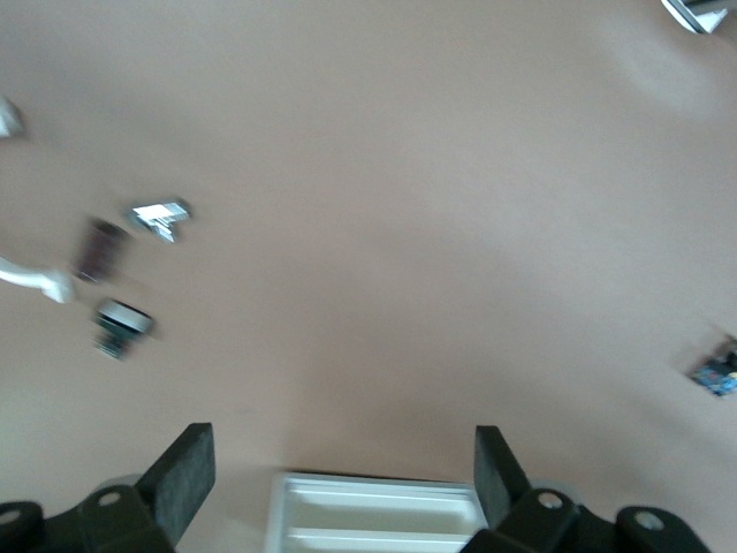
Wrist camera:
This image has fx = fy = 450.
Measured from the camera, the black switch near (121,323) is 48.8 centimeters away.
The point at (608,143) lies at a distance from the black switch near (121,323) of about 57.6 centimeters.
Seen from the camera, the point at (555,118) lies at a depth of 48.0 centimeters.
The z-distance from the camera to the point at (253,103) is 44.6 centimeters.
The point at (608,143) is at a depth of 49.6 centimeters.
The camera is separated from the point at (561,113) by 47.9 centimeters.
From where the picture was taken, the point at (411,243) is about 51.3 centimeters away.
